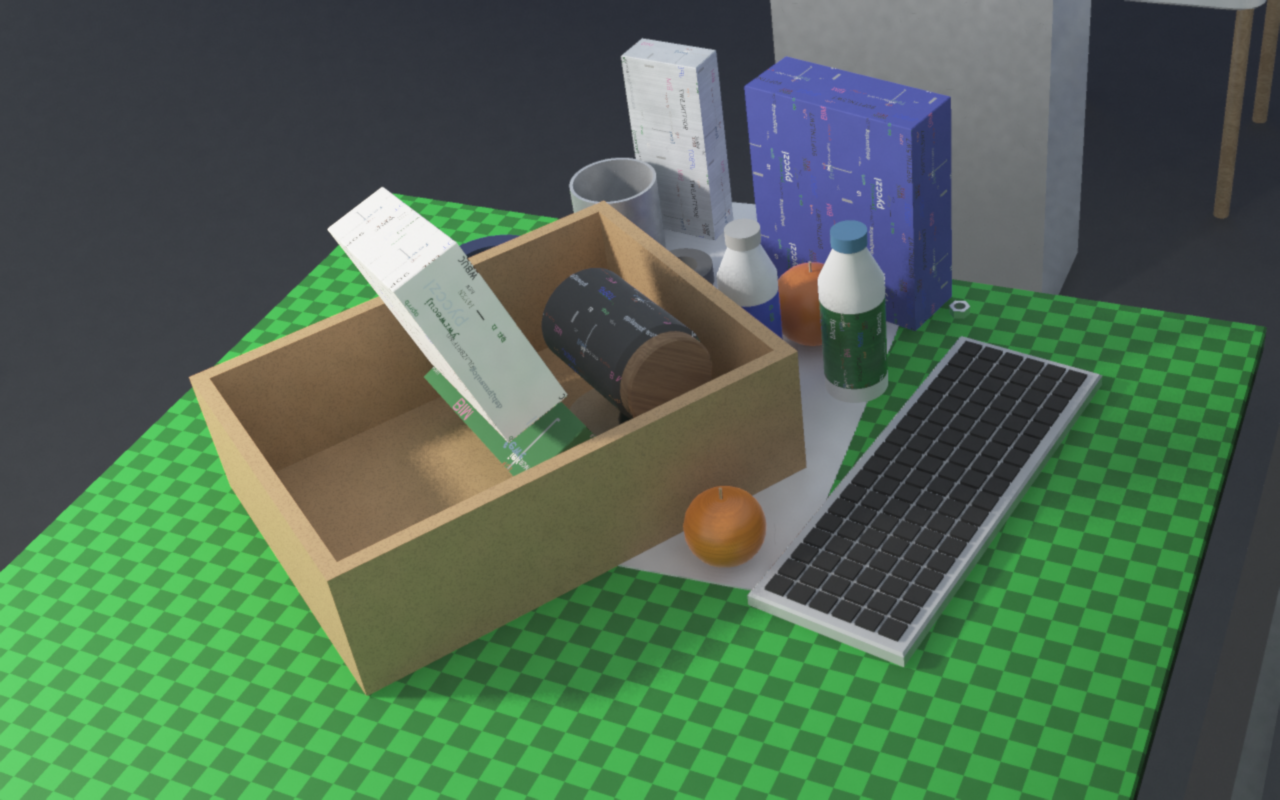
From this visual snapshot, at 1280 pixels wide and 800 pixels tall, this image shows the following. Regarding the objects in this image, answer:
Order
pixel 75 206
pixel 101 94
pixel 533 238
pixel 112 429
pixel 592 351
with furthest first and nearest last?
pixel 101 94 > pixel 75 206 > pixel 112 429 > pixel 533 238 > pixel 592 351

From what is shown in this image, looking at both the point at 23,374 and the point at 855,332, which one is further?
the point at 23,374

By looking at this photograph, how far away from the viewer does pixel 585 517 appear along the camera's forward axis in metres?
1.20

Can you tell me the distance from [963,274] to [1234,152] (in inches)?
23.74

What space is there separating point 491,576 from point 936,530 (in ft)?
1.11

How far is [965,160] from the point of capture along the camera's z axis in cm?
269.0

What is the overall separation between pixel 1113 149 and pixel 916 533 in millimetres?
2317

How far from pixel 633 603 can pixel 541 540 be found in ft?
0.29

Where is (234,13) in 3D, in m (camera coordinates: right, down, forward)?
(-1.130, -1.077, 4.435)

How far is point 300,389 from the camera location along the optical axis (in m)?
1.36

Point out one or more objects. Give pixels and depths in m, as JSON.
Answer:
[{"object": "keyboard", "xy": [926, 499], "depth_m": 1.240}, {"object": "nut", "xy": [959, 309], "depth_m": 1.442}]

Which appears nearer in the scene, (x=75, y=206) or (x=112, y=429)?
(x=112, y=429)

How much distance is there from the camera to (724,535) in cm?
119.3

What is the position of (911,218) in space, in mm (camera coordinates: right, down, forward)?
(232, -155, 1362)

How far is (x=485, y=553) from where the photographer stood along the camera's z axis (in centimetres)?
116.6

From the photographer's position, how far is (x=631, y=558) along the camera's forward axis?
1.25m

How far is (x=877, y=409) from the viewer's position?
1360 mm

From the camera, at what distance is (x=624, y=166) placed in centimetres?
157.5
